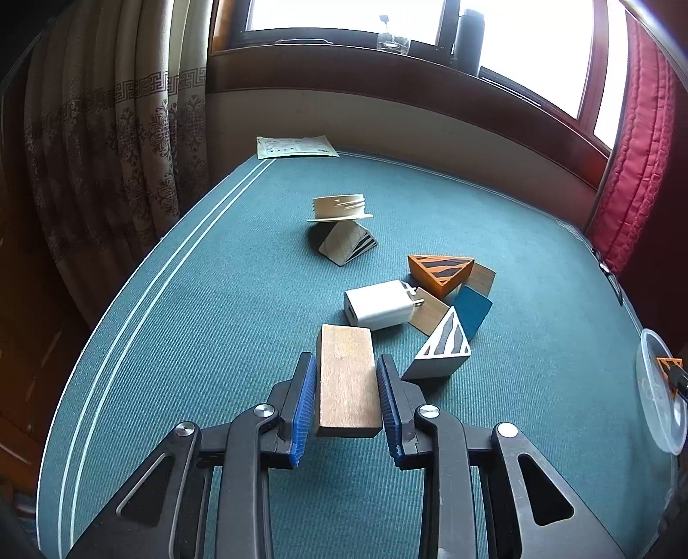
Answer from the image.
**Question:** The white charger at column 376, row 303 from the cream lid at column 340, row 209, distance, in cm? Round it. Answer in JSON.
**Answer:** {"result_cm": 10}

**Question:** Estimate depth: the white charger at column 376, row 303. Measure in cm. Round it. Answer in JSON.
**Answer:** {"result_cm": 18}

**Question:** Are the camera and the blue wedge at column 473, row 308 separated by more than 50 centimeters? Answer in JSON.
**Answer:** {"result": false}

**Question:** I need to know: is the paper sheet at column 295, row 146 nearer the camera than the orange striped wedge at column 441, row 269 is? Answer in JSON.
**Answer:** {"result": false}

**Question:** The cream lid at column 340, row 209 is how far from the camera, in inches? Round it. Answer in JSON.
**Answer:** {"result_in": 9}

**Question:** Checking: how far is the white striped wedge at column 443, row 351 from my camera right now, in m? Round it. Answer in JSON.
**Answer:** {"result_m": 0.15}

